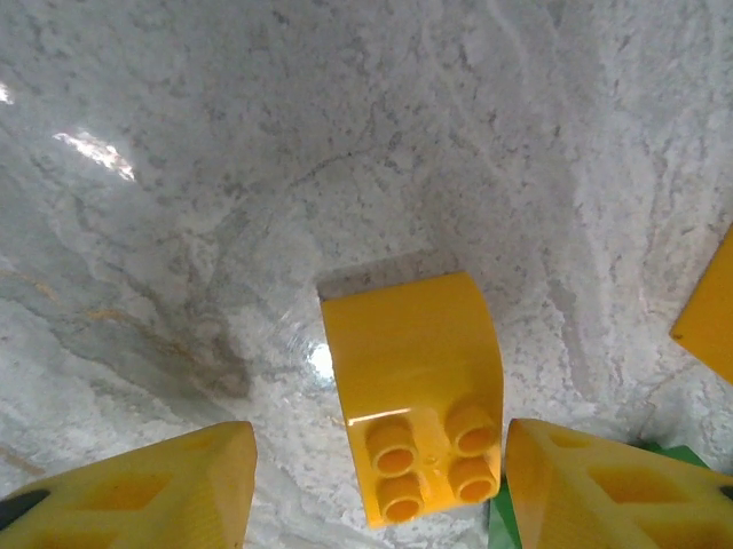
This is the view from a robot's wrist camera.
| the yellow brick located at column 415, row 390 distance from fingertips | 1.9cm |
